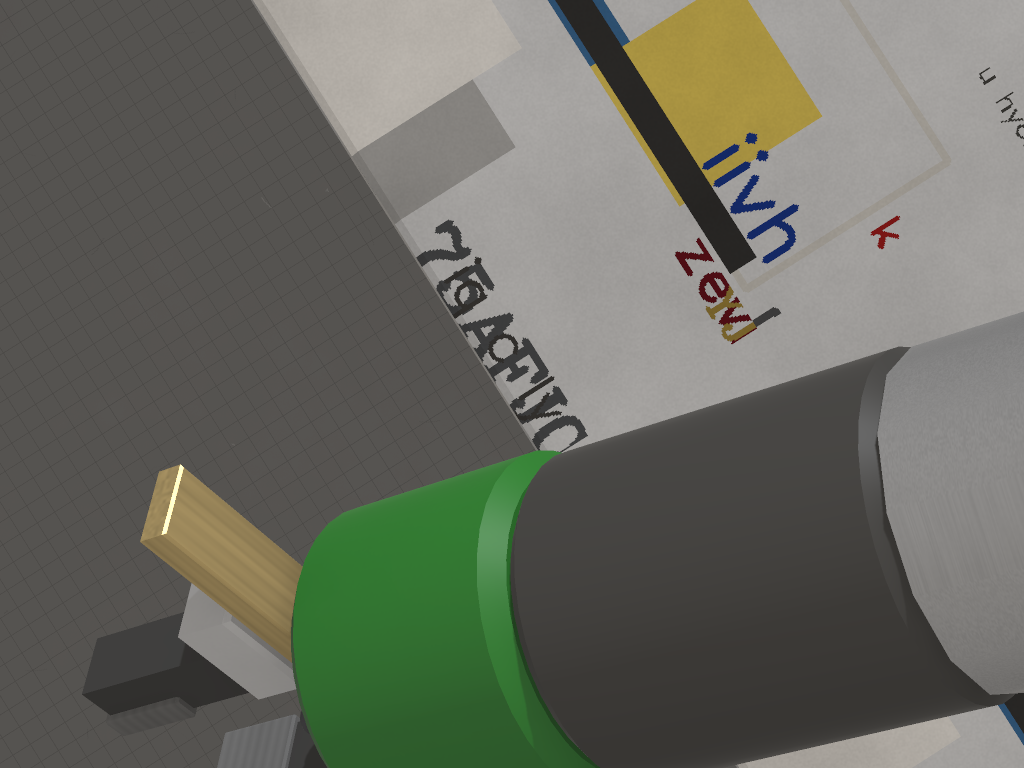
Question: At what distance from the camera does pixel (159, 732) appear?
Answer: 158.3 cm or so.

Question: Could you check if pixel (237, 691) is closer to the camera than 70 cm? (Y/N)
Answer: Y

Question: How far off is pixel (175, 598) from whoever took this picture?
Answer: It's 158.7 cm away.

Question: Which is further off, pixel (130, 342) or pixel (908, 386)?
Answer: Pixel (130, 342) is the more distant one.

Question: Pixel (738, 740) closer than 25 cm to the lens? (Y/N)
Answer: N

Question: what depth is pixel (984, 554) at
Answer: About 38.8 cm from the camera.

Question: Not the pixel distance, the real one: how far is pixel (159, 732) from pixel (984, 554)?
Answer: ~124.2 cm

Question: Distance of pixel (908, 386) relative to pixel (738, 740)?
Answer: I get 6.6 cm.

